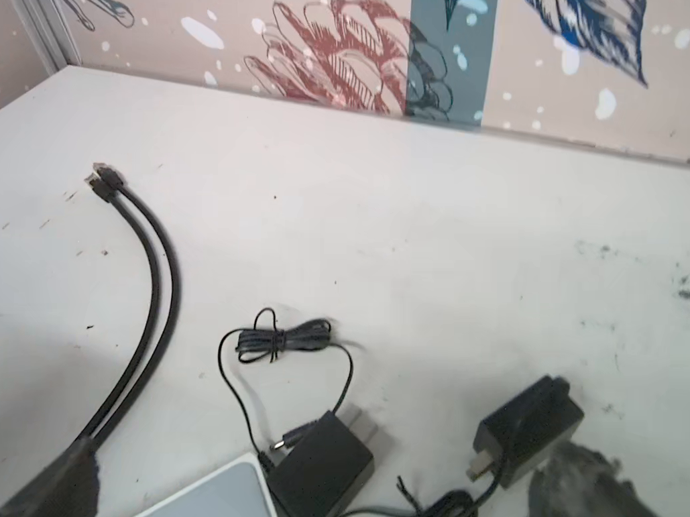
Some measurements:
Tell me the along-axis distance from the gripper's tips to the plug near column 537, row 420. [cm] 10.1 centimeters
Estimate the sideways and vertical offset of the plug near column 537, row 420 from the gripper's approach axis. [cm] Right by 11.4 centimeters, down by 11.2 centimeters
